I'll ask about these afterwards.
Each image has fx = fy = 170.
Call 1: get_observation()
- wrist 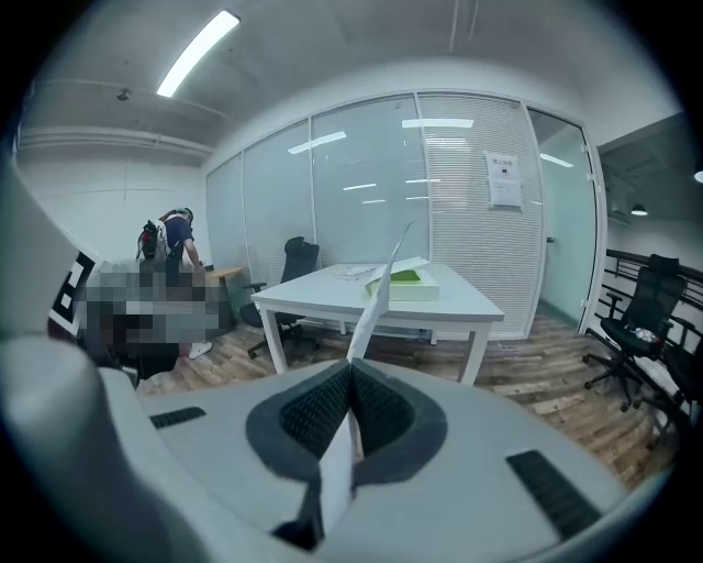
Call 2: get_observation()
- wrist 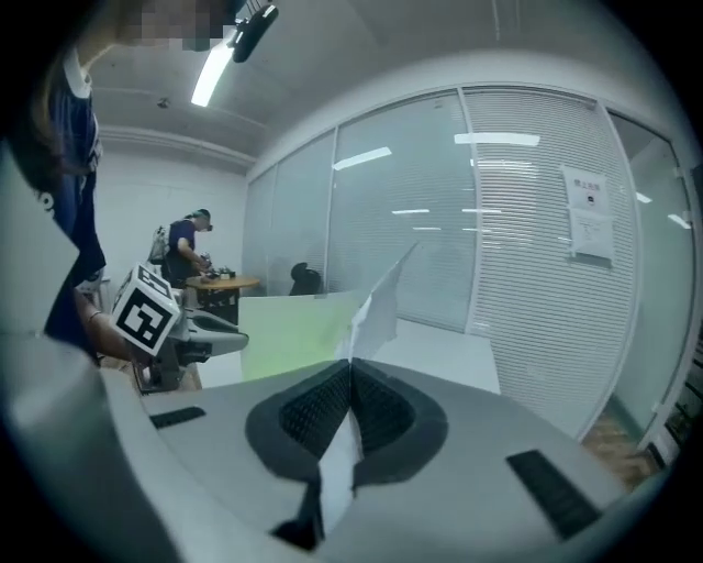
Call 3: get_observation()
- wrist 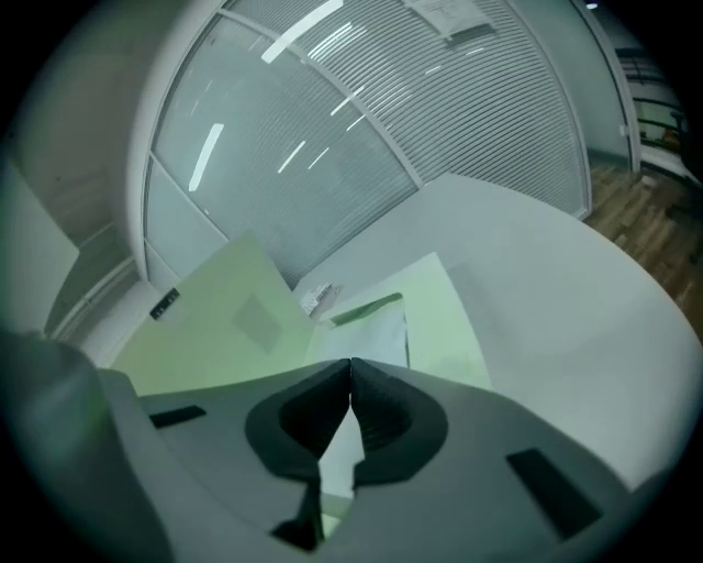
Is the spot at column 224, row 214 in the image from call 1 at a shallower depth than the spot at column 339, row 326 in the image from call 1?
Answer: No.
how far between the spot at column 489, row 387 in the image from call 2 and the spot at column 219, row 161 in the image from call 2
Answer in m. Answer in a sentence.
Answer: In the real scene, the spot at column 489, row 387 in the image from call 2 and the spot at column 219, row 161 in the image from call 2 are separated by 4.07 m, point to point.
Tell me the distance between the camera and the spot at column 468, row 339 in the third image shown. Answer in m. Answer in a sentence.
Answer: Along the camera's viewing axis, the spot at column 468, row 339 in the third image shown is 0.11 m out.
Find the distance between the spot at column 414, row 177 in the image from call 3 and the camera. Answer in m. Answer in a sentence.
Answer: The camera is separated from the spot at column 414, row 177 in the image from call 3 by 0.65 m.
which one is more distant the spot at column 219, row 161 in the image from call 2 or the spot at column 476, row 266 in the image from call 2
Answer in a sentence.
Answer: Of the two, the spot at column 219, row 161 in the image from call 2 and the spot at column 476, row 266 in the image from call 2, the farther is the spot at column 219, row 161 in the image from call 2.
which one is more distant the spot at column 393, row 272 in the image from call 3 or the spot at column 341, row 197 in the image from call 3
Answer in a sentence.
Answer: Ranking the spot at column 393, row 272 in the image from call 3 and the spot at column 341, row 197 in the image from call 3 by depth, the farther comes out as the spot at column 341, row 197 in the image from call 3.
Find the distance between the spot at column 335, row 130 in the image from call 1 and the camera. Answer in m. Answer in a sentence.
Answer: Seen from the camera, the spot at column 335, row 130 in the image from call 1 lies at a depth of 1.33 m.
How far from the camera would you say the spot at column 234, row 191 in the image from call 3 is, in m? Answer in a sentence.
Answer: Looking through the camera, the spot at column 234, row 191 in the image from call 3 is about 0.79 m away.
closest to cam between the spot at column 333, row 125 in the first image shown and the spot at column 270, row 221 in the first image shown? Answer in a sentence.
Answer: In the comparison between the spot at column 333, row 125 in the first image shown and the spot at column 270, row 221 in the first image shown, the closer to the camera is the spot at column 333, row 125 in the first image shown.
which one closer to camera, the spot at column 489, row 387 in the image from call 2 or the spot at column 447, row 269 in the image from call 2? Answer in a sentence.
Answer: Between the spot at column 447, row 269 in the image from call 2 and the spot at column 489, row 387 in the image from call 2, the nearer to the camera turns out to be the spot at column 489, row 387 in the image from call 2.
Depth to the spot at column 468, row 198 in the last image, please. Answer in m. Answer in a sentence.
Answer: The spot at column 468, row 198 in the last image appears at a camera distance of 0.34 m.
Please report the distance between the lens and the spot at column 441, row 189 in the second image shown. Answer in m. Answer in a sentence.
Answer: The camera depth at the spot at column 441, row 189 in the second image shown is 0.84 m.
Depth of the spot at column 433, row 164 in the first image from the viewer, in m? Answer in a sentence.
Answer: From the lens, the spot at column 433, row 164 in the first image is about 1.16 m away.
